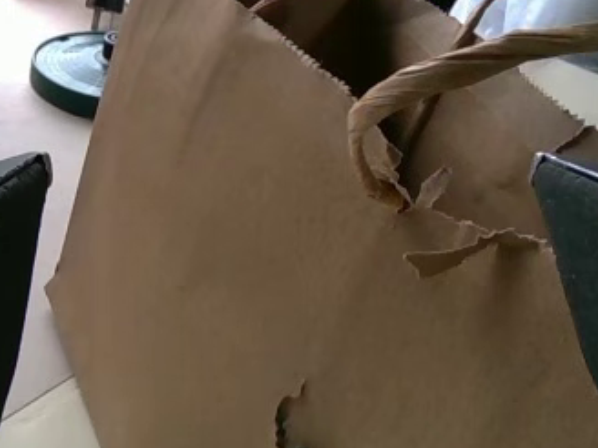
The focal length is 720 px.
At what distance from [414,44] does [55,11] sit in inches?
16.31

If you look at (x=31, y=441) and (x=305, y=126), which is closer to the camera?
(x=305, y=126)

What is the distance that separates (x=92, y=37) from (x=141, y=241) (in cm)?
31.8

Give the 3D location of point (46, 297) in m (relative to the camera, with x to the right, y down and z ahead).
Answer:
(-0.103, 0.030, 0.289)

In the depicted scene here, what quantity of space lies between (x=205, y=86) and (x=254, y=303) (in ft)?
0.20

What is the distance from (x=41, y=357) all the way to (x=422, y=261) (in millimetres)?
180

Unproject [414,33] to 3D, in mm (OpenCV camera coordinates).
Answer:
(37, -62, 232)

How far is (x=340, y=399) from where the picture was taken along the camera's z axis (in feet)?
0.51

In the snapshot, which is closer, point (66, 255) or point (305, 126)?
point (305, 126)

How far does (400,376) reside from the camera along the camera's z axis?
0.471 ft

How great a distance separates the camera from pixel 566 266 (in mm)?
102

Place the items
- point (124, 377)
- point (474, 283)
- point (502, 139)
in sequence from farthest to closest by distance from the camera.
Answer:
point (124, 377) → point (502, 139) → point (474, 283)

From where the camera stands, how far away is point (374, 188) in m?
0.14

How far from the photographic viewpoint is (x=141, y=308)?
0.710 feet

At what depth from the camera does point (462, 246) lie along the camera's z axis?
13.2 cm

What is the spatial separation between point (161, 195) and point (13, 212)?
4.78 inches

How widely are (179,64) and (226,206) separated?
48mm

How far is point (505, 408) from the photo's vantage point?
0.414 feet

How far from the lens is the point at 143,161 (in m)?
0.22

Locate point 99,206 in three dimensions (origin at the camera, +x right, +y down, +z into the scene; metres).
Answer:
(-0.068, -0.006, 0.241)

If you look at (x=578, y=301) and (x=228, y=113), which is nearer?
(x=578, y=301)

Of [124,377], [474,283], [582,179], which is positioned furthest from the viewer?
[124,377]

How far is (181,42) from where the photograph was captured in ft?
0.66
